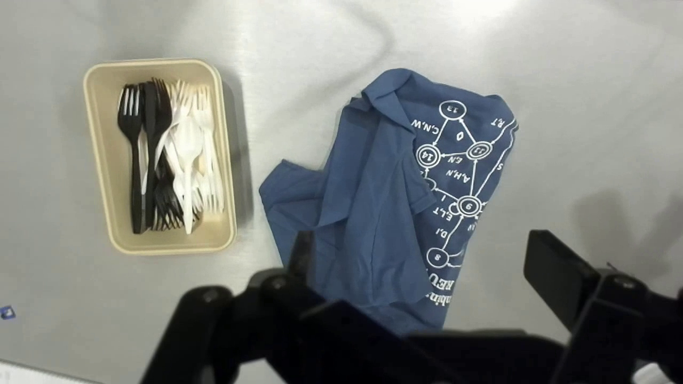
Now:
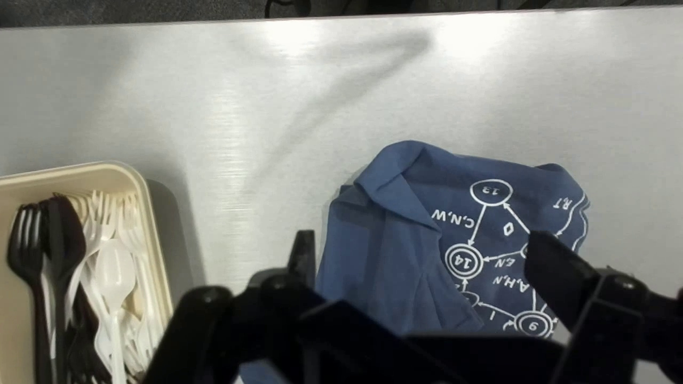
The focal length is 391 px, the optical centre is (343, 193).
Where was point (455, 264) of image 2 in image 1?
[422, 157]
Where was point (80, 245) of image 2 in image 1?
[167, 118]
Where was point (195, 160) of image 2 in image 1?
[249, 67]
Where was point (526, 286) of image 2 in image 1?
[467, 177]
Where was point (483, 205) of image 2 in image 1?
[446, 118]
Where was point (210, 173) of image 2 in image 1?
[259, 77]
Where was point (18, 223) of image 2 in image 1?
[124, 97]
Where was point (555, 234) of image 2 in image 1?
[490, 143]
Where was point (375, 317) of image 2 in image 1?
[364, 187]
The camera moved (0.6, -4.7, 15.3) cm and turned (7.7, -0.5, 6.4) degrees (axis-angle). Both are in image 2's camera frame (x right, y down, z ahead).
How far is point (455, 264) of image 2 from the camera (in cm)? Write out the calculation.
Same point in image 1: (422, 157)
Lens distortion: small
With the camera's turn undone = (422, 157) rotated by (-7.7, 0.5, -6.4) degrees = (424, 201)
Shift in y = 201 - 264 = -63 px
Pixels from centre = 201 - 193 = 8 px
Depth = (focal length · move down - pixels from centre · move ahead) / shift = (391 · (-4.7) - 8 · 15.3) / (-63) = (-1837.7 - 122.4) / (-63) = -1960.1 / (-63) = 31.1 cm
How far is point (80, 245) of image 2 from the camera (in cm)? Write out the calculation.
Same point in image 1: (167, 118)
Lens distortion: small
With the camera's turn undone = (167, 118) rotated by (-7.7, 0.5, -6.4) degrees = (169, 191)
Shift in x = 169 - 80 = 89 px
Pixels from centre = 169 - 343 = -174 px
Depth = (focal length · move right - pixels from centre · move ahead) / shift = (391 · 0.6 - (-174) · 15.3) / 89 = (234.6 - (-2662.2)) / 89 = 2896.8 / 89 = 32.5 cm
